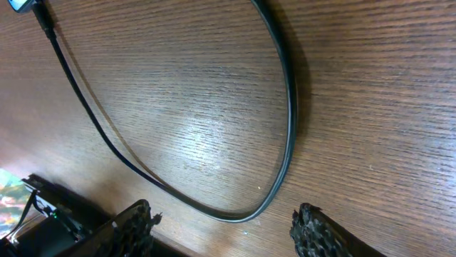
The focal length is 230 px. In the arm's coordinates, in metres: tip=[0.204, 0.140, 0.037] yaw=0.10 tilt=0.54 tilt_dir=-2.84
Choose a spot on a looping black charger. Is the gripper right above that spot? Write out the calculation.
Looping black charger: pixel (229, 217)
Spot straight below the gripper: (270, 151)
Offset right in the picture ≈ -0.026 m
Offset up in the picture ≈ -0.072 m
Picture right, in the arm's axes = (cos(yaw), sin(yaw)) = (cos(0.10), sin(0.10)) = (0.995, 0.100)
Picture up, in the arm's axes = (-sin(yaw), cos(yaw)) = (-0.100, 0.995)
Move = offset right · picture right + offset up · picture up = -0.026 · (0.995, 0.100) + (-0.072) · (-0.100, 0.995) = (-0.019, -0.074) m
Target = tip + move = (0.204, 0.140) + (-0.019, -0.074) = (0.185, 0.066) m
Distance to move = √((-0.019)² + (-0.074)²) = 0.076 m
Lined up (within 0.02 m)? 0.076 ≥ 0.02, so no
